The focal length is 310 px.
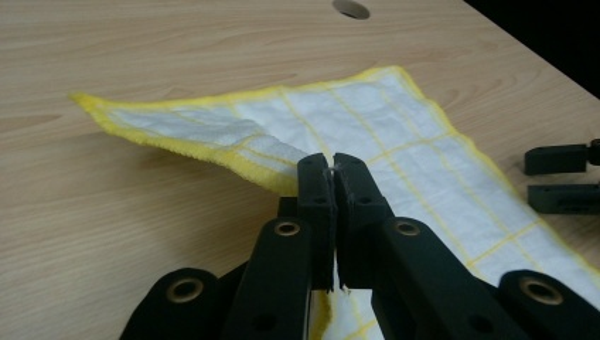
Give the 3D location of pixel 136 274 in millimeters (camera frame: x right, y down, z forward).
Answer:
(-79, 50, 148)

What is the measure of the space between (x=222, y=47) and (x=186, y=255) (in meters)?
0.19

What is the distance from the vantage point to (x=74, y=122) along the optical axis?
0.624 feet

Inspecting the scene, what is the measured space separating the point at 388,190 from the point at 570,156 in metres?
0.16

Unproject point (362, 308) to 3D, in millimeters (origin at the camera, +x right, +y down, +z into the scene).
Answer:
(33, 73, 162)

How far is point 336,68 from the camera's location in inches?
11.59

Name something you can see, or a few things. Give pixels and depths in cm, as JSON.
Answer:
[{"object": "white cloth", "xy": [395, 133], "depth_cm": 25.5}, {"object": "wooden table", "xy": [142, 43], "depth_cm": 25.1}]

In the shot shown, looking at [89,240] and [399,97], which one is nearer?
[89,240]

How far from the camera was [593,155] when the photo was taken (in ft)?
0.78

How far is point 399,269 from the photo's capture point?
6.2 centimetres

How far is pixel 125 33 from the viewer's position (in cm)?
25.4

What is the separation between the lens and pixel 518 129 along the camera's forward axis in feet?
1.00

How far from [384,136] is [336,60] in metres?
0.10

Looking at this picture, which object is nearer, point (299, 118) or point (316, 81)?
point (299, 118)

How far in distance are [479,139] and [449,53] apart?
14.9 centimetres

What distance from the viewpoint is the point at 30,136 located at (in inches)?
6.99

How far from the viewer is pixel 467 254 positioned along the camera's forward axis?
19.9cm

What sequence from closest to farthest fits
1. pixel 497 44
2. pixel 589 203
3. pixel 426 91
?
pixel 589 203, pixel 426 91, pixel 497 44
